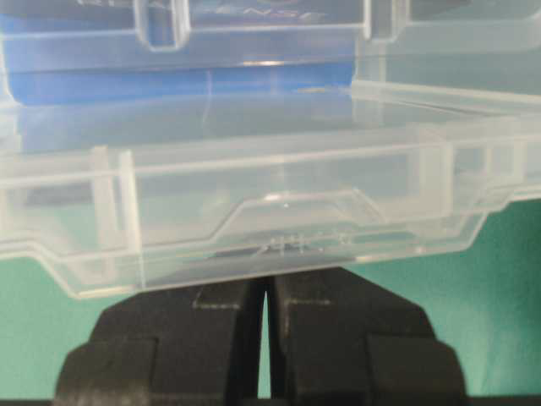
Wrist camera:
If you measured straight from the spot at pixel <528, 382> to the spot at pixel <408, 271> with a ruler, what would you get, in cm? Best guess: 12.3 centimeters.
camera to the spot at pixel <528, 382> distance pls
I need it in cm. Around 35.9 centimeters.
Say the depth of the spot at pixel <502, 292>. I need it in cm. Maybe 33.8 centimeters.
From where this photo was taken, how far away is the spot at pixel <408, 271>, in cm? 32.2 centimeters, roughly.
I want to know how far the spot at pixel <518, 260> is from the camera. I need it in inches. Around 13.2 inches.
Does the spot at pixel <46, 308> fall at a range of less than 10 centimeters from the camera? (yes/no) no
